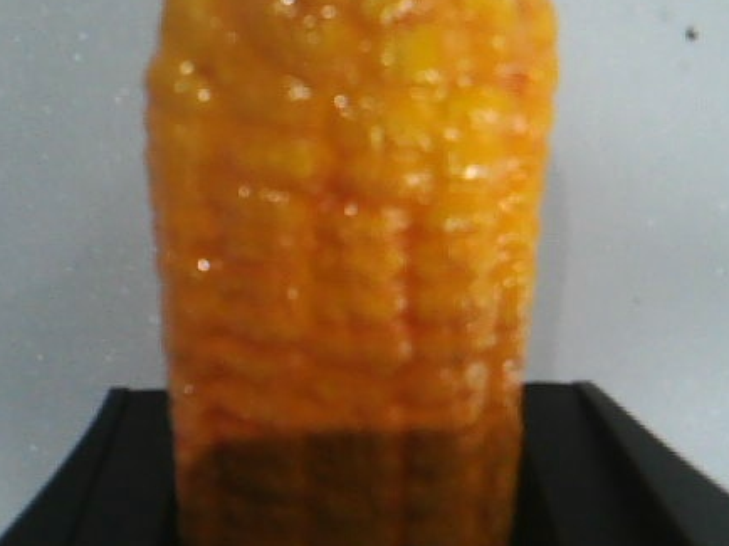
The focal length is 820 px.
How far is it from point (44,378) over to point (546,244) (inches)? A straight line from point (44,378) to point (546,244) would be 3.2 inches long.
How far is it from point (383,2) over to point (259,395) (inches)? A straight line from point (383,2) to point (259,395) would be 1.5 inches long.
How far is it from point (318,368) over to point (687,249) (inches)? A straight line from point (318,368) to point (687,249) would be 2.9 inches long.
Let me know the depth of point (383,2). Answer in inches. The range from the camera to point (383,2) is 2.8 inches.
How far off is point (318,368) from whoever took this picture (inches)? Point (318,368) appears at a camera distance of 3.2 inches.
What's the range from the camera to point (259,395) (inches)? The z-distance from the camera to point (259,395) is 3.2 inches.
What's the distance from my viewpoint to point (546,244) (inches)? In this image, the depth of point (546,244) is roughly 5.0 inches.
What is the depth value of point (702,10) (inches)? From where the picture was taken, point (702,10) is about 4.8 inches away.
